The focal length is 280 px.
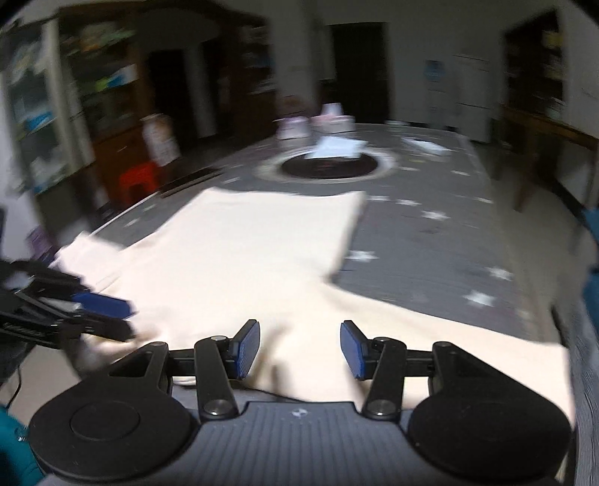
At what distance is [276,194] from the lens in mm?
438

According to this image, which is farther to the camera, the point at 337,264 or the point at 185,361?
the point at 337,264

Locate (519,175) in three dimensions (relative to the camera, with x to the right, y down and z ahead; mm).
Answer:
(2509, -953, 2319)

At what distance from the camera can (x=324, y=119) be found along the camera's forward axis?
88.8 cm

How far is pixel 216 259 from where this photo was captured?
0.309m

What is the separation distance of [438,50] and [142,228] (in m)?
5.037

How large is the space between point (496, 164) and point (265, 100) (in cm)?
328.6

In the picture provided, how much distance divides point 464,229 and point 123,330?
396 millimetres

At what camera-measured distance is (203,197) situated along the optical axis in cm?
46.0

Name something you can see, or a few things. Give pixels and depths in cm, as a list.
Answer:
- shirt [243, 253]: 31.2 cm

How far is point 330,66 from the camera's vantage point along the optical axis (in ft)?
13.269

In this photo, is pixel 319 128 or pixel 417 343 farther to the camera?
pixel 319 128

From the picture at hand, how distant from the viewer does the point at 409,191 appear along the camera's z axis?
0.423 m

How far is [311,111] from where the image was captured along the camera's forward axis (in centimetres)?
392.6

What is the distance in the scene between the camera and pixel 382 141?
74.4 centimetres

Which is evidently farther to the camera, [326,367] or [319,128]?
[319,128]

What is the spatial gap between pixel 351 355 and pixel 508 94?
16.645ft

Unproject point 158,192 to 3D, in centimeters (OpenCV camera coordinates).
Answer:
(-31.5, -14.9, 55.7)
